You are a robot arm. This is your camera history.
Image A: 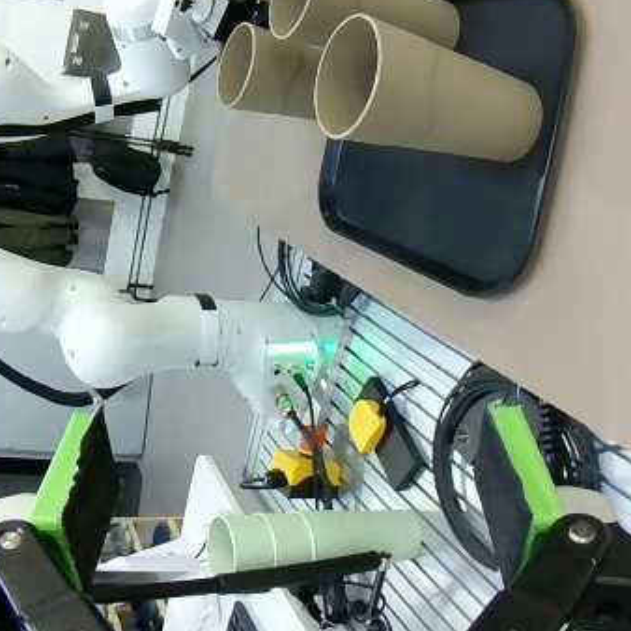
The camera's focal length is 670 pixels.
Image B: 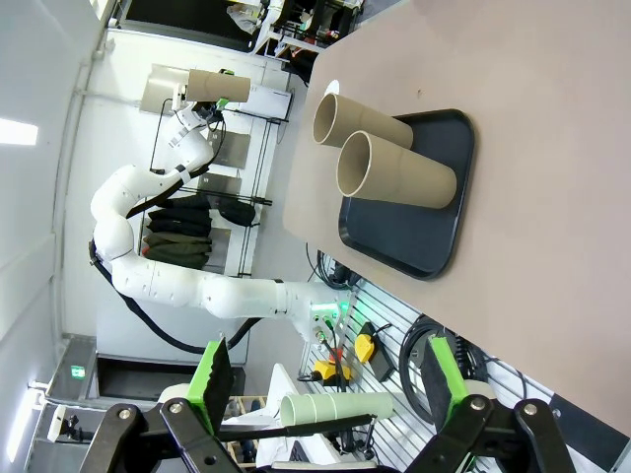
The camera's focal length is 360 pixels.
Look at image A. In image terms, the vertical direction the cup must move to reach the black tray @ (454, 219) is down.
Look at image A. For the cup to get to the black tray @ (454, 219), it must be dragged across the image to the right.
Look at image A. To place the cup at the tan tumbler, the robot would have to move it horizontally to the right in the image.
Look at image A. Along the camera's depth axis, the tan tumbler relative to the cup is closer.
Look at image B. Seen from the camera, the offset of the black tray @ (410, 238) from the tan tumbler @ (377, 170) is 3.2 inches to the right, 3.1 inches down and 6.2 inches forward.
